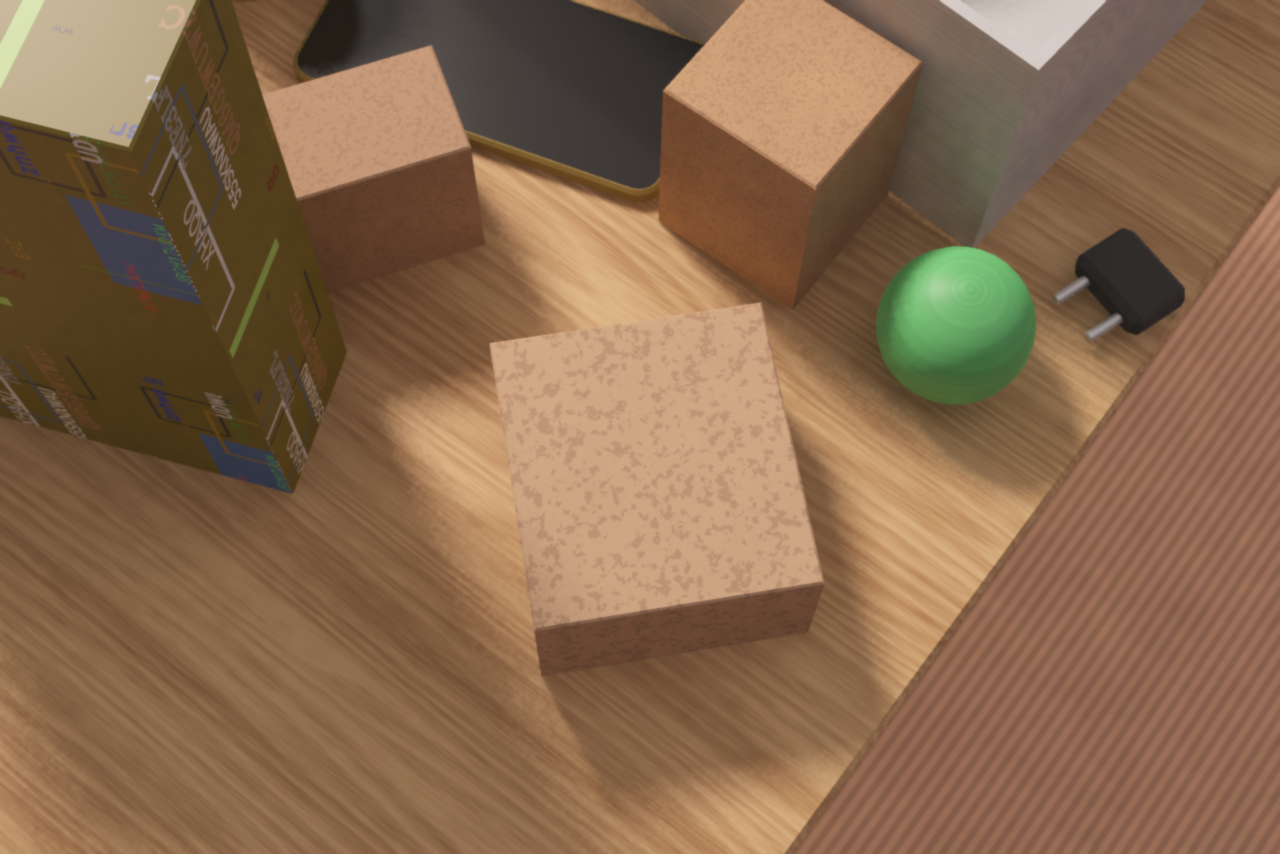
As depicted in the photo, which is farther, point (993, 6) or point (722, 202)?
point (993, 6)

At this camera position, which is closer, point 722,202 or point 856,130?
point 856,130

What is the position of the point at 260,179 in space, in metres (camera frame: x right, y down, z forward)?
(-0.112, -0.073, 0.518)

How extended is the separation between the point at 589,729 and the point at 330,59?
289 mm

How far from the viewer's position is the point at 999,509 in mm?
636

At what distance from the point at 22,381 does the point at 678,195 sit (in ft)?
0.794

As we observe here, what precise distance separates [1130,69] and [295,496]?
1.189ft

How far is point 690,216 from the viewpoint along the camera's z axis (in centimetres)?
66.0

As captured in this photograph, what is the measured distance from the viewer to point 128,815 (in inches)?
23.19

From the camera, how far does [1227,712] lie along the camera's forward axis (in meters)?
1.511

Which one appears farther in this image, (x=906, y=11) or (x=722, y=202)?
(x=722, y=202)

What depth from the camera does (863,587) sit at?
0.623 metres

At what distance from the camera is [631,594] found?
564 millimetres

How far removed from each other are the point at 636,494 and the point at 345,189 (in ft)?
0.487

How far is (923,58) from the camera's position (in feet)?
1.995

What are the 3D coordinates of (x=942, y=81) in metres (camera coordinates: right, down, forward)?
(0.105, -0.120, 0.610)

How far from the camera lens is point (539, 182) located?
2.258 ft
